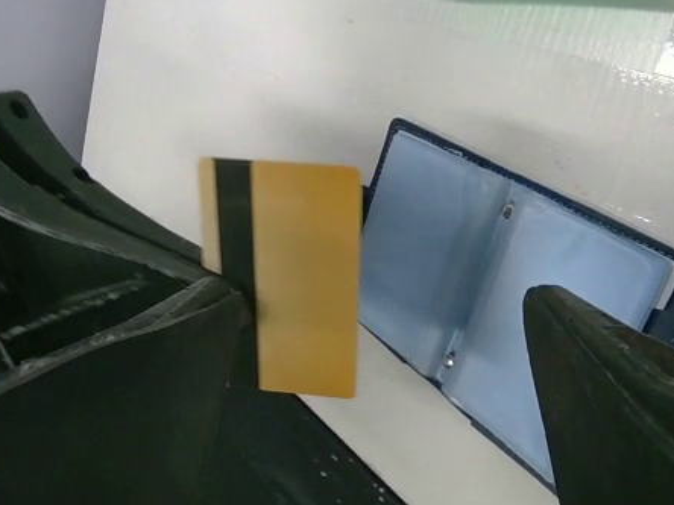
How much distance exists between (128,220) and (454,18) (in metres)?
0.16

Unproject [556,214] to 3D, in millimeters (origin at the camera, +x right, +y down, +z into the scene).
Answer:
(83, -14, 217)

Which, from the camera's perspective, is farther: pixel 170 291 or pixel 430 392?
pixel 430 392

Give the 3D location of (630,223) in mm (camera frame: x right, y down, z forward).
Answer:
(104, -10, 201)

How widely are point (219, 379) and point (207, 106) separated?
1.068 ft

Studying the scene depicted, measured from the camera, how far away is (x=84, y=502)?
8.2 cm

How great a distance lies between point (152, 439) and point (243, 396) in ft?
0.98

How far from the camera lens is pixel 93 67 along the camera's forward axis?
65.1 centimetres

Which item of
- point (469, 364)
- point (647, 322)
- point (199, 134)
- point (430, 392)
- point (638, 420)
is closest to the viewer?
point (638, 420)

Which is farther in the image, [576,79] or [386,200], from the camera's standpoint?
[386,200]

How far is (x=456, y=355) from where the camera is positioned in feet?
0.83

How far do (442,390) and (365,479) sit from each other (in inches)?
3.24

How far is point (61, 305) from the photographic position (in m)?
0.21

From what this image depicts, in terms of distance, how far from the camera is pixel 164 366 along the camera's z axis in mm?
108

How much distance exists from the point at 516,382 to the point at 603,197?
79mm

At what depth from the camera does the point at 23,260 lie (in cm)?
20.6

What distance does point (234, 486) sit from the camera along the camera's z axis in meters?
0.40

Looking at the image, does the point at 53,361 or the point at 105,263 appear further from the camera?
the point at 105,263

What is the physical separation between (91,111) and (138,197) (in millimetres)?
147

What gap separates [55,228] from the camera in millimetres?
196

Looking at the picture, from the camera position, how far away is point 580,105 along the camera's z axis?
215mm

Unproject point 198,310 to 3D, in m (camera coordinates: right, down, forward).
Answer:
(-0.028, 0.012, 0.126)

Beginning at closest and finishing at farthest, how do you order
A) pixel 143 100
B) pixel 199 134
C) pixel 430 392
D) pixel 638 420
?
pixel 638 420 < pixel 430 392 < pixel 199 134 < pixel 143 100
